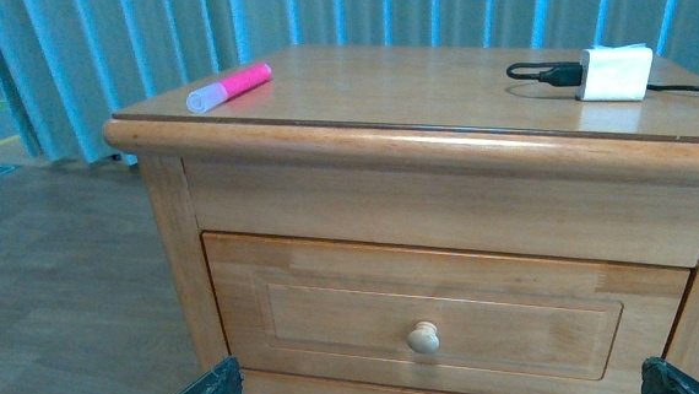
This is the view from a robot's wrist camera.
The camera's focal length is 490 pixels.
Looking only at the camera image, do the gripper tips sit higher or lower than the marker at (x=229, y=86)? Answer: lower
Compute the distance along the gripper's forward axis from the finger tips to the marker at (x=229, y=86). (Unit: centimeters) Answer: 32.0
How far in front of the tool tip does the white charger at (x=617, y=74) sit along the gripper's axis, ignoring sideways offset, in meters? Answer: 0.307
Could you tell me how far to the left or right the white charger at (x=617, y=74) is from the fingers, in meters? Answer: right 0.158
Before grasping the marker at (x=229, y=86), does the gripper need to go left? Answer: yes
